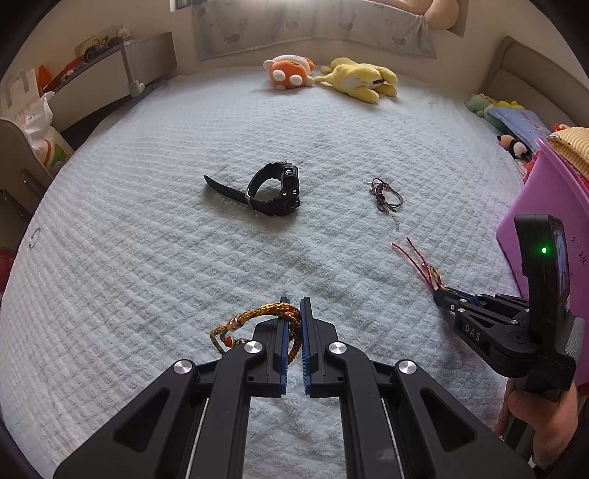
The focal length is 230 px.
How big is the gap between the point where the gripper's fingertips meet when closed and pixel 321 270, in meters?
0.095

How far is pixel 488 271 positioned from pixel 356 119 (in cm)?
39.2

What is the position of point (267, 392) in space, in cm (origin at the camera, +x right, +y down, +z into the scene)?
(-0.9, 4.6, 6.1)

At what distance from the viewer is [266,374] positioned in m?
0.064

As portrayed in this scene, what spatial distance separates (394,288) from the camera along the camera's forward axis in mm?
213

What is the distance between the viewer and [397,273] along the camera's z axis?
0.221 meters

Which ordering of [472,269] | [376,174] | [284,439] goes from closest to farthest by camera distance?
[284,439] < [472,269] < [376,174]

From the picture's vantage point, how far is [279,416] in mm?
146

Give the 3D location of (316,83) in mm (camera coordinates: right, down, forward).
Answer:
(65, -503, 565)

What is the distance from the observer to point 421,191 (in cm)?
30.4

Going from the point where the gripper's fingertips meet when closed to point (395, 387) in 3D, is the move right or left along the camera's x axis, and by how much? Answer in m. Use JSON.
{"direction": "right", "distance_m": 0.032}

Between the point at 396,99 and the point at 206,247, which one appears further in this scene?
the point at 396,99

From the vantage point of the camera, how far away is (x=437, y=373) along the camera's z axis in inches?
6.33

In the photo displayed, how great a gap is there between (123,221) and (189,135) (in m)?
0.222

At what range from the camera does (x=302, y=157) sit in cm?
33.1

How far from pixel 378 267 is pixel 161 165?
0.369 meters

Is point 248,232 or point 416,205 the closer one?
point 248,232

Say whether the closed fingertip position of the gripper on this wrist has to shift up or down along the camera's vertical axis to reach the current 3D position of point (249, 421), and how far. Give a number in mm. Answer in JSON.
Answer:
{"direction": "down", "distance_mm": 108}

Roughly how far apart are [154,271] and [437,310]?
1.024 feet

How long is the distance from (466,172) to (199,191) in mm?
502

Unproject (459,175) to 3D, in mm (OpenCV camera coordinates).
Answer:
(322, -139, 341)

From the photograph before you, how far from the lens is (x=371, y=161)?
33.6 cm

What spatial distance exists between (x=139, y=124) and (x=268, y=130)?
1.287ft

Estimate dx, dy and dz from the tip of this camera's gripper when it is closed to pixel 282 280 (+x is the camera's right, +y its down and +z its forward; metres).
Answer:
(-0.012, -0.002, 0.087)

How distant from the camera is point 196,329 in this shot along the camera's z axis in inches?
7.35

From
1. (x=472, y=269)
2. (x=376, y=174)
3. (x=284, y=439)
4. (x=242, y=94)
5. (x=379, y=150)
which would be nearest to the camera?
(x=284, y=439)

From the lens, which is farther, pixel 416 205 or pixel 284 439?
pixel 416 205
